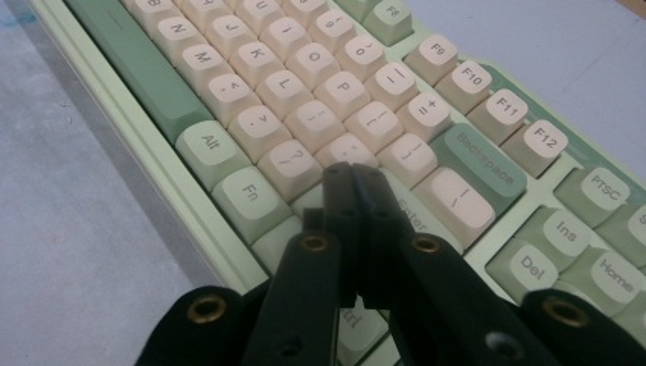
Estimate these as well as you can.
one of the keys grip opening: 17 mm
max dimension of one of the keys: 26 mm
